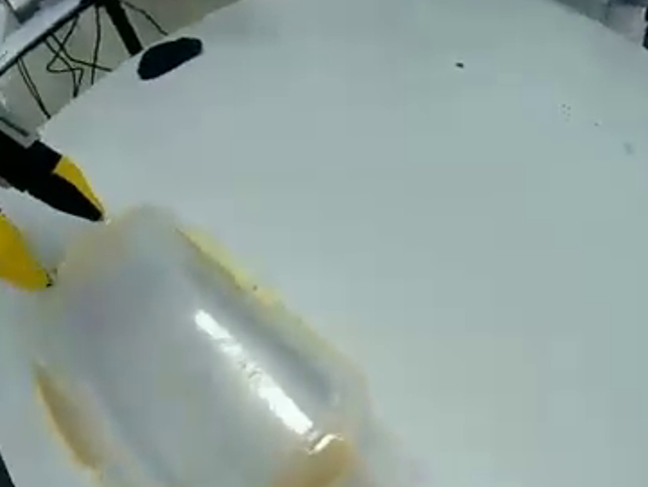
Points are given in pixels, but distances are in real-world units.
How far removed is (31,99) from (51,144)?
79.44 inches

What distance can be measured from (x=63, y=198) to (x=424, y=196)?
248 mm

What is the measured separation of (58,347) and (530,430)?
329 mm

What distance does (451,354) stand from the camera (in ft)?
0.662

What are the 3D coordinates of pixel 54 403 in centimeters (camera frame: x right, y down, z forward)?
(-19.3, 10.9, 20.3)

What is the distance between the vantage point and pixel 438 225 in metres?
0.256

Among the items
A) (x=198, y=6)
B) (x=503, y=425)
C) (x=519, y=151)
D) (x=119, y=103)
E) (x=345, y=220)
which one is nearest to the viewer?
(x=503, y=425)

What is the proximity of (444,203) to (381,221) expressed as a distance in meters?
0.051

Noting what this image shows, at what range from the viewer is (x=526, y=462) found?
15.9cm

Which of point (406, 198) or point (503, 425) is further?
point (406, 198)

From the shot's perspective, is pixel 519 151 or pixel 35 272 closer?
pixel 35 272

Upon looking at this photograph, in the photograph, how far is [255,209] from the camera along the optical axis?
28.3 centimetres

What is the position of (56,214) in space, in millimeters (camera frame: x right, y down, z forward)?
(-275, -42, 324)

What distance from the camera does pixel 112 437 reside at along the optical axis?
0.614ft

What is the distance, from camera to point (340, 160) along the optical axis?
304 millimetres

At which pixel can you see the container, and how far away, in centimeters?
(192, 365), 21.3 centimeters

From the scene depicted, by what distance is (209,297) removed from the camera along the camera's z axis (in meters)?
0.241

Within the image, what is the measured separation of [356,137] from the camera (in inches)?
12.63
